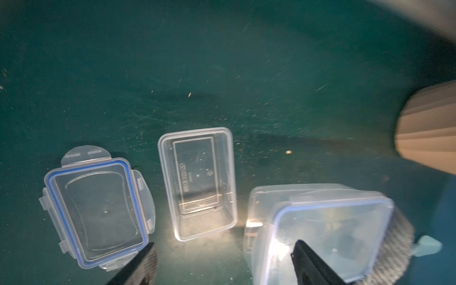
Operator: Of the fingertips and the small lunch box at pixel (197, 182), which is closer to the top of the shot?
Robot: the small lunch box at pixel (197, 182)
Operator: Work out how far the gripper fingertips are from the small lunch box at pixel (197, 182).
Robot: about 15.0 centimeters
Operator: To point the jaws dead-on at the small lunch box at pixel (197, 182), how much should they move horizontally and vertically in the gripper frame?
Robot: left: 4.1 centimeters and down: 5.4 centimeters
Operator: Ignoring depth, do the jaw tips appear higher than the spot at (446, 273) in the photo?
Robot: yes
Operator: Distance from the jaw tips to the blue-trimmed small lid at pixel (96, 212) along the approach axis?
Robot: about 9.3 centimeters
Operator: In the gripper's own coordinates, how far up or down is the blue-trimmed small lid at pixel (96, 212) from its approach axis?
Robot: down: 6.9 centimeters
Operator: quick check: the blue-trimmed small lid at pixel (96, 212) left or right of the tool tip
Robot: left
